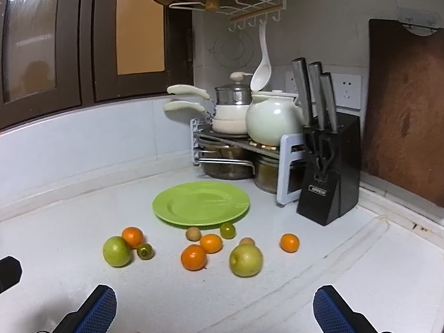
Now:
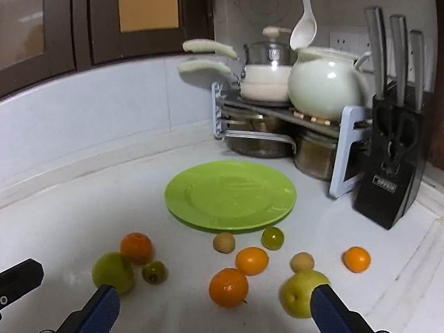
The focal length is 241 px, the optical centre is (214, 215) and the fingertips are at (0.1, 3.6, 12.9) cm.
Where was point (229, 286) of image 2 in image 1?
[192, 254]
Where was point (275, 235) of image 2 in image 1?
[229, 228]
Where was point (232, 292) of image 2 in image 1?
[194, 258]
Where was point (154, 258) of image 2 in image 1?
[144, 242]
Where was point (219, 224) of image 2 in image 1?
[190, 222]
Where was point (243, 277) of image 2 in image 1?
[204, 253]
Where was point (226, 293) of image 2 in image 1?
[190, 259]
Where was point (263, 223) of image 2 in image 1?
[222, 221]
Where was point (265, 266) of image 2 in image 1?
[220, 248]
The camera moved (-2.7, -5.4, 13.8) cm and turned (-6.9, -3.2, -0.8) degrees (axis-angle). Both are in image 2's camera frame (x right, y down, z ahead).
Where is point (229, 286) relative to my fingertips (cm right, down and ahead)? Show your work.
Match in image 1: (192, 254)
Lens distortion: small
With the camera's turn undone = (192, 254) rotated by (6.9, 3.2, 0.8) degrees = (205, 224)
Disparity in y = 224 − 286 = -62 px
Pixels from centre = 224 − 215 = 9 px
Depth = (focal length × move down − pixels from centre × move ahead) ÷ disparity = (241 × (-5.4) − 9 × 13.8) ÷ (-62) = (-1301.4 − 124.2) ÷ (-62) = -1425.6 ÷ (-62) = 23.0 cm
Right of the camera ≈ 1.4 cm
Down from the camera ≈ 7.0 cm
From the fingertips = (right, down, depth) − fingertips = (1.4, 7.0, 23.0) − (0.1, 3.6, 12.9) = (1.3, 3.4, 10.1) cm
Between the fingers? no
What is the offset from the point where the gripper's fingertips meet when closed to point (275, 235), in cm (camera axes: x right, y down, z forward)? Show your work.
Match in image 1: (229, 228)
Lens distortion: small
With the camera's turn undone = (229, 228) rotated by (6.9, 3.2, 0.8) degrees = (243, 199)
Disparity in y = 199 − 235 = -36 px
Pixels from centre = 199 − 215 = -16 px
Depth = (focal length × move down − pixels from centre × move ahead) ÷ disparity = (241 × (-5.4) − (-16) × 13.8) ÷ (-36) = (-1301.4 − (-220.8)) ÷ (-36) = -1080.6 ÷ (-36) = 30.0 cm
Right of the camera ≈ 7.8 cm
Down from the camera ≈ 2.7 cm
From the fingertips = (right, down, depth) − fingertips = (7.8, 2.7, 30.0) − (0.1, 3.6, 12.9) = (7.7, -0.9, 17.1) cm
Between the fingers? no
